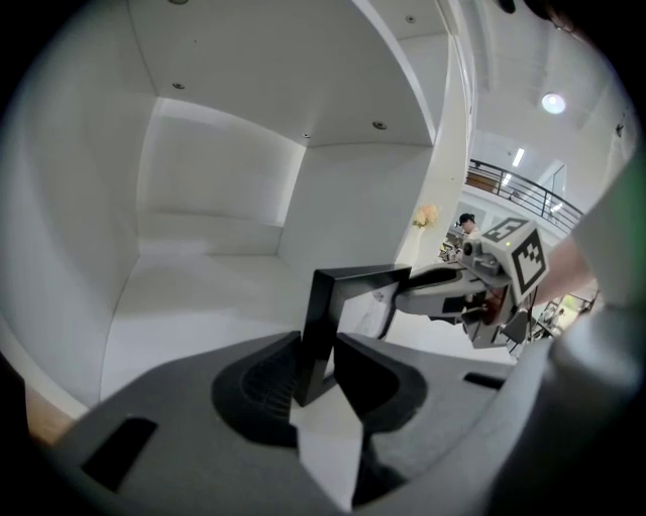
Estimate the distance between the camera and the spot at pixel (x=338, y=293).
~9.2 centimeters
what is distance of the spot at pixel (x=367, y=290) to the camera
~11.4 centimeters
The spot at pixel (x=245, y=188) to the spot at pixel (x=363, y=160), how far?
~20.4 centimeters
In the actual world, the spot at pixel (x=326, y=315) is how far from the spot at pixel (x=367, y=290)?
~4.2 centimeters
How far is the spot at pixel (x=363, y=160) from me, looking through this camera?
~17.3 centimeters
